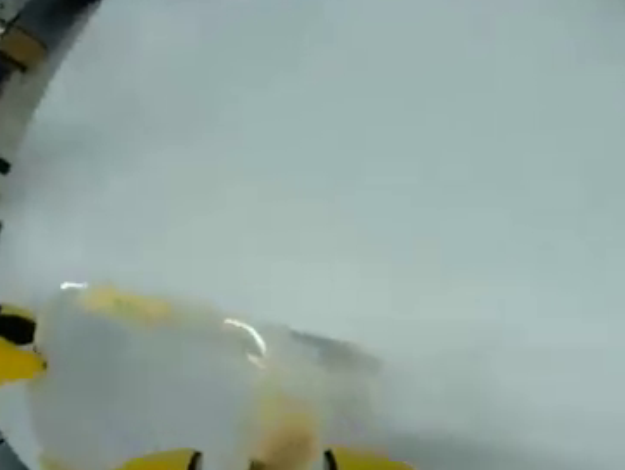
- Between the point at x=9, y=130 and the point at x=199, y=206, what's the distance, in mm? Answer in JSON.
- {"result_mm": 3890}
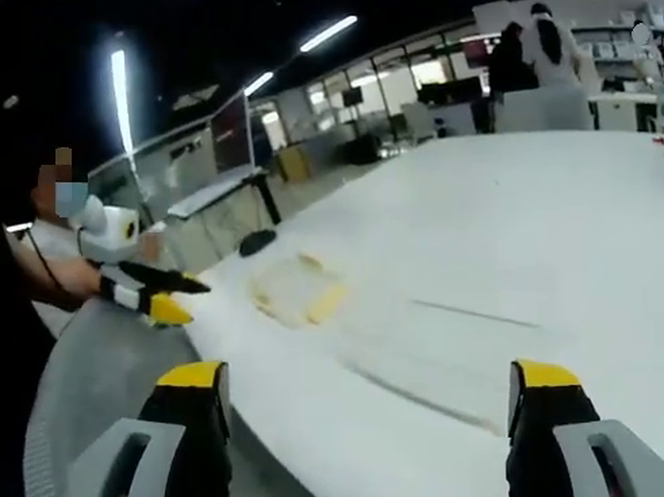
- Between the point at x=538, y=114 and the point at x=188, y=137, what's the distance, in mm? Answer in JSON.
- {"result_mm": 5115}
